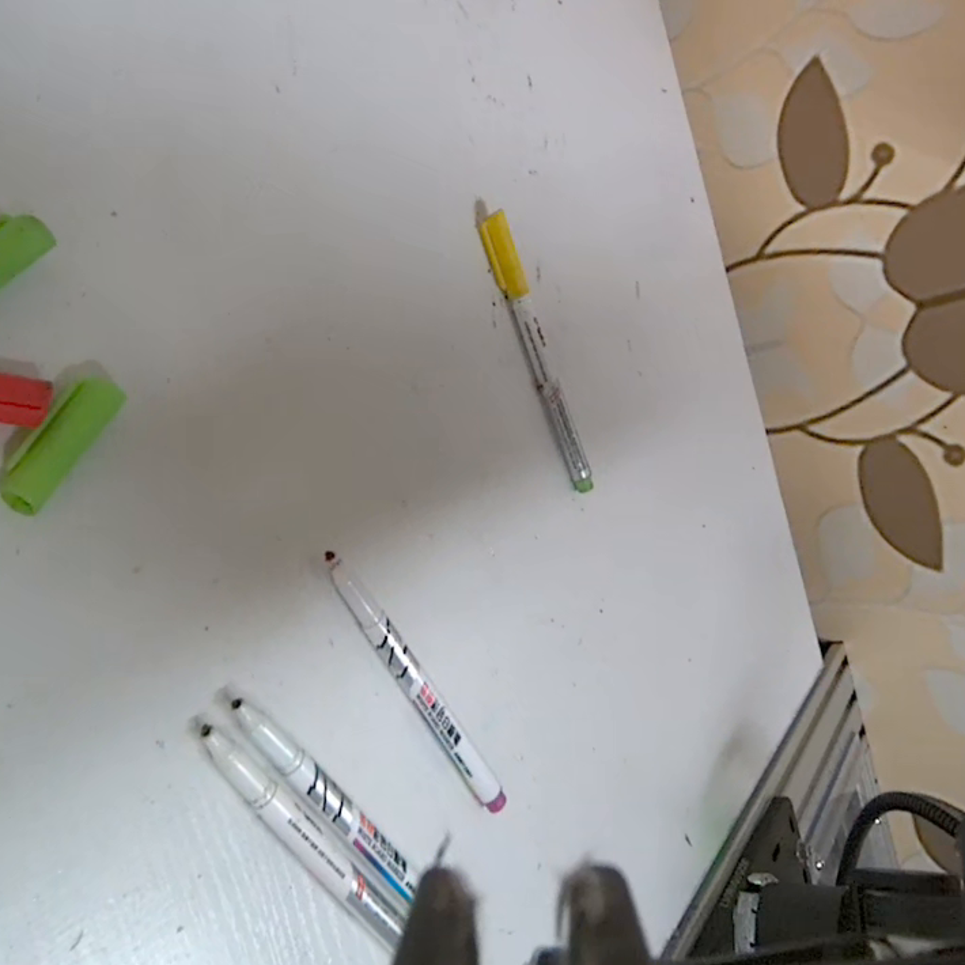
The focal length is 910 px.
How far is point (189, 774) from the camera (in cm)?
26.6
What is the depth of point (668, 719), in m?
0.50
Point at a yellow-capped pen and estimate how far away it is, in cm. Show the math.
Location: (494, 220)
Endpoints: (489, 212), (581, 491)
Apparent size = √((581 - 489)² + (491 - 212)²) = 294 px
Real size ≈ 13.8 cm
Depth = focal length · real size / apparent size = 910 · 13.8 / 294 = 42.7 cm
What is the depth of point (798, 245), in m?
0.74
